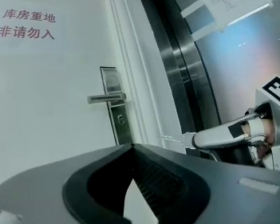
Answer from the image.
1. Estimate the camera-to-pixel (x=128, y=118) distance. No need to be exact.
46 centimetres, roughly.
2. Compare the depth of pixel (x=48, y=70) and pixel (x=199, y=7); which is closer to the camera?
Pixel (x=48, y=70) is the nearer one.
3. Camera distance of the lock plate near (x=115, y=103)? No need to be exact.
43 centimetres from the camera.
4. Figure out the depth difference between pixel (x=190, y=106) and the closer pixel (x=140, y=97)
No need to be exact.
14 centimetres behind.
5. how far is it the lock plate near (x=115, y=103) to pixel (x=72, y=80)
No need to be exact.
Estimated: 17 centimetres.
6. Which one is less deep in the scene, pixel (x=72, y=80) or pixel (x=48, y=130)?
Pixel (x=48, y=130) is closer to the camera.
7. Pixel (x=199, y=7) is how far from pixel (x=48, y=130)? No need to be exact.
Close to 96 centimetres.
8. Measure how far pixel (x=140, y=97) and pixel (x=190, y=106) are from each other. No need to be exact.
My estimate is 30 centimetres.
